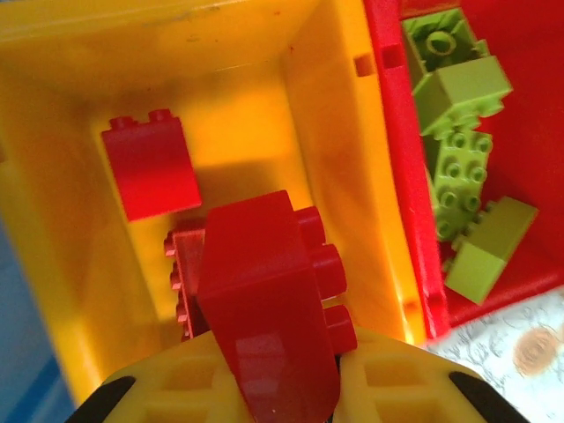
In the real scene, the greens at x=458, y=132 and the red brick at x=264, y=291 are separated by 17 centimeters, point to point.
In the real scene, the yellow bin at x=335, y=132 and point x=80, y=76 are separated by 10 centimeters, point to point.
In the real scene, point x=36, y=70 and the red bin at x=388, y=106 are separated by 11 centimeters, point to point.
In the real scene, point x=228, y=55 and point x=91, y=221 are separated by 9 centimeters, point to point.
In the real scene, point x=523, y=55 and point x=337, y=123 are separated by 12 centimeters, point to point.
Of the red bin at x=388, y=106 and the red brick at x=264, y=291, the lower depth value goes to the red brick.
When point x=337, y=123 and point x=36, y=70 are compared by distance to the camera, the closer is point x=36, y=70.
